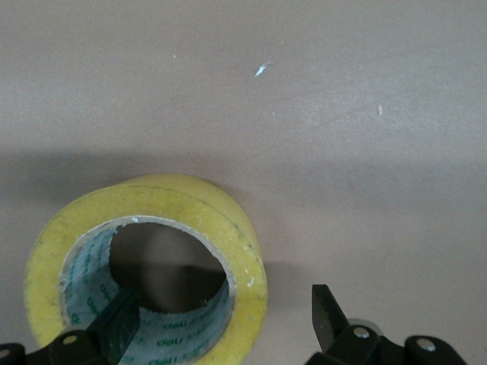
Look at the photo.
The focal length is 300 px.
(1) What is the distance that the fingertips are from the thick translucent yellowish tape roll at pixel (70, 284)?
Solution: 0.077 metres.
